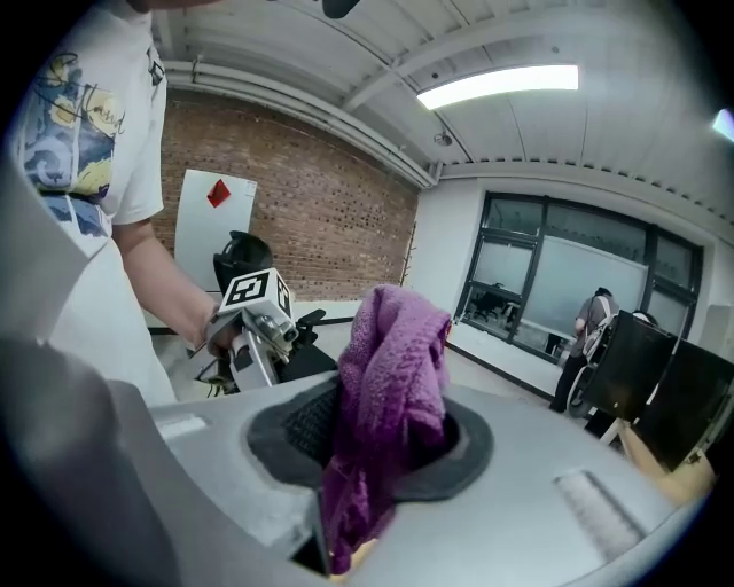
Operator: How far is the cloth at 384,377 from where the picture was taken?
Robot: The distance from the camera to the cloth at 384,377 is 70 millimeters.
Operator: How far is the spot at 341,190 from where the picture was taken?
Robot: The distance from the camera to the spot at 341,190 is 1911 millimeters.
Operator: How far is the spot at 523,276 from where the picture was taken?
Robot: The distance from the camera to the spot at 523,276 is 1895 millimeters.
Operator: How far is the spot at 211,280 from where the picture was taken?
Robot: The distance from the camera to the spot at 211,280 is 944 millimeters.
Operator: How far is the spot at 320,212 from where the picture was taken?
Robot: The distance from the camera to the spot at 320,212 is 1855 millimeters.
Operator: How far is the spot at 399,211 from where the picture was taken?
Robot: The distance from the camera to the spot at 399,211 is 2580 millimeters.
